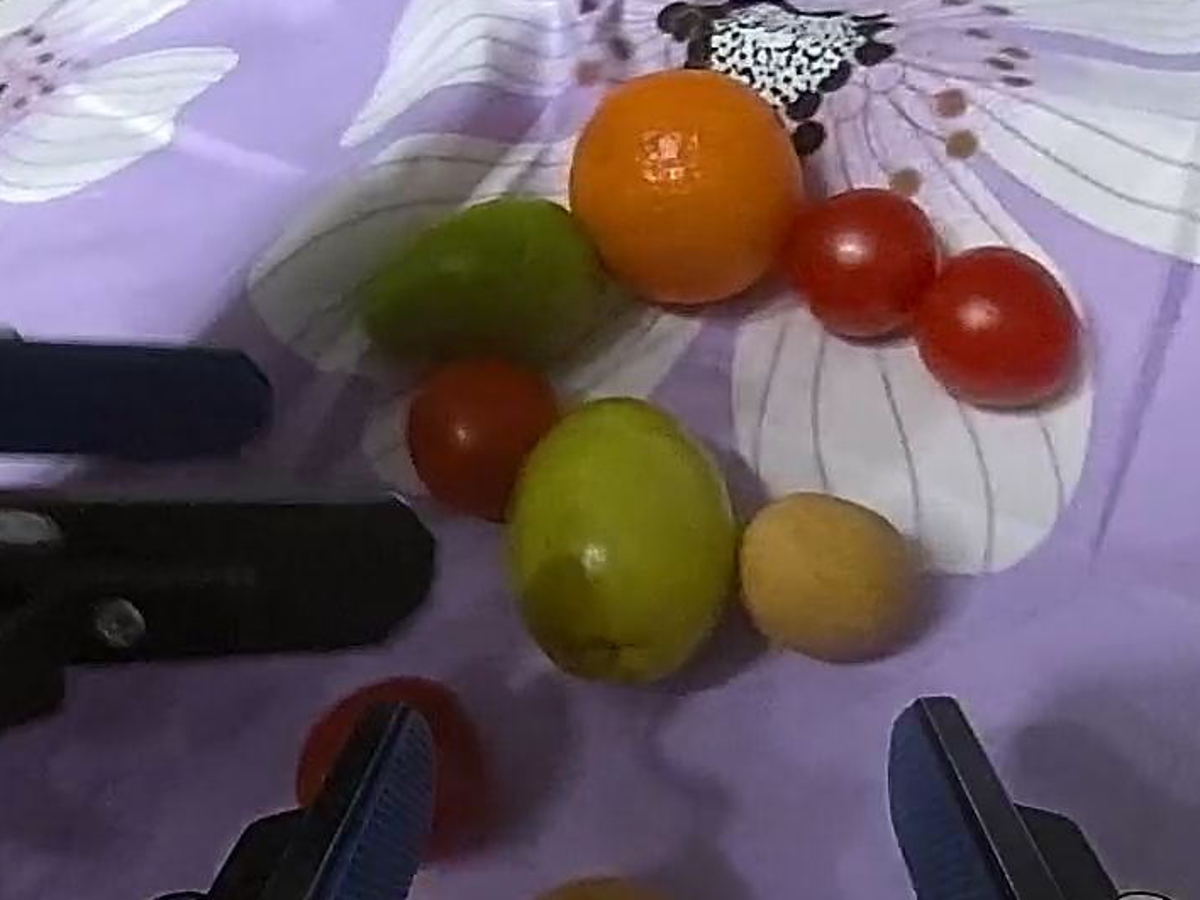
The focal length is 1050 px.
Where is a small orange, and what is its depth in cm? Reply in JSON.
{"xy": [688, 187], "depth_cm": 17.6}
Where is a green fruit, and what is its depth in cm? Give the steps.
Pixel: (622, 539)
Endpoints: (621, 399), (621, 680)
Size in the image = 680 - 399 = 281 px
True size ~ 4.1 cm
Distance = focal length * true size / size in the image = 1050 * 4.1 / 281 = 15.3 cm
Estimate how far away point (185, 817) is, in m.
0.147
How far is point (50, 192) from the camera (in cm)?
25.7
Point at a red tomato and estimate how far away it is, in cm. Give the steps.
Pixel: (999, 333)
Endpoints: (941, 273), (1058, 390)
Size in the image = sqrt((1058 - 941)**2 + (390 - 273)**2) = 165 px
True size ~ 2.8 cm
Distance = focal length * true size / size in the image = 1050 * 2.8 / 165 = 17.8 cm
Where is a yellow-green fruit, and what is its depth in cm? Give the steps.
Pixel: (829, 577)
Endpoints: (740, 568), (916, 588)
Size in the image = sqrt((916 - 740)**2 + (588 - 568)**2) = 177 px
True size ~ 2.6 cm
Distance = focal length * true size / size in the image = 1050 * 2.6 / 177 = 15.4 cm
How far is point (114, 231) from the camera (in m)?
0.242
